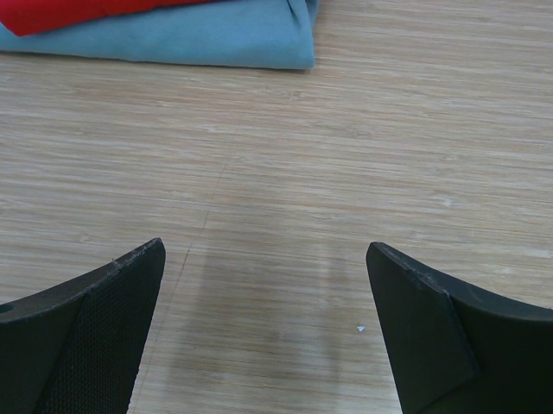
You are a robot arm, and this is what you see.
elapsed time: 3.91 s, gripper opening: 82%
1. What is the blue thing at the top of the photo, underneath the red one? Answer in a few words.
A folded piece of blue fabric
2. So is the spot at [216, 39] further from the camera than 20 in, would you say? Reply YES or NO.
NO
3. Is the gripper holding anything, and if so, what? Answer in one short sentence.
The gripper isn't holding anything.
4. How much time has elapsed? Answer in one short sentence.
The elapsed time is 3.91 s.
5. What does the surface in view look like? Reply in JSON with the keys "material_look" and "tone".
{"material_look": "wood grain", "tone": "light brown"}
